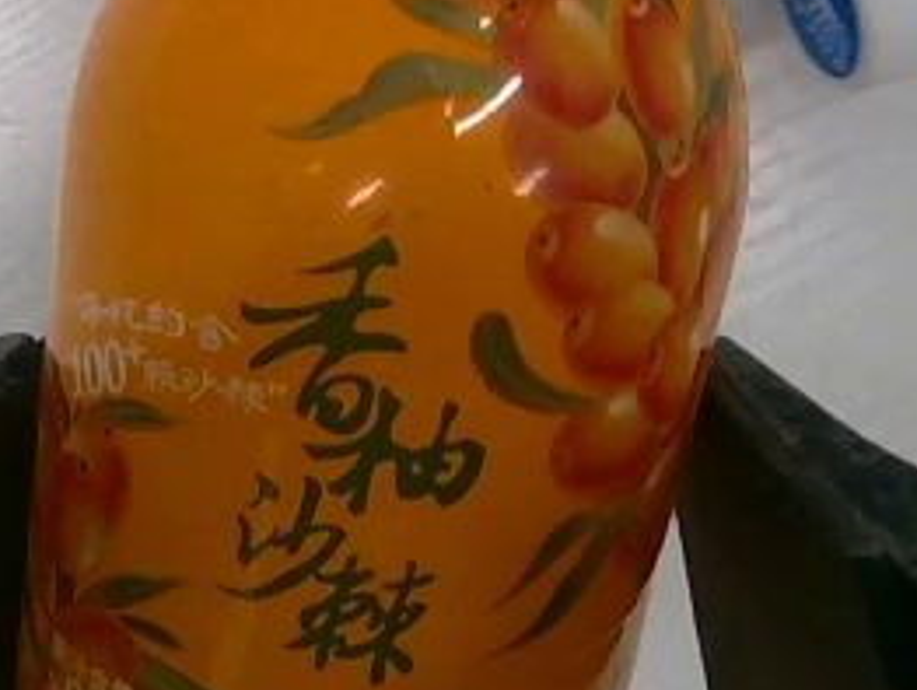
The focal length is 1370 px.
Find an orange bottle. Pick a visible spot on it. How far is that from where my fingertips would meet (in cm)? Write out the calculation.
Where the fingertips would meet: pixel (368, 366), depth ≈ 14.9 cm
Orange bottle: pixel (407, 145), depth ≈ 10.0 cm
Forward = object depth - fingertip depth = 10.0 - 14.9 = -4.9 cm
Right of the fingertips ≈ 0.5 cm
Down from the fingertips ≈ -2.1 cm
Straight-line distance = sqrt(forward^2 + right^2 + down^2) = sqrt((-4.9)^2 + 0.5^2 + (-2.1)^2) = 5.4 cm
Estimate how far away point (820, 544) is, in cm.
9.8
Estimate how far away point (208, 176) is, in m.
0.104
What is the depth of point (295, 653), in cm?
10.9
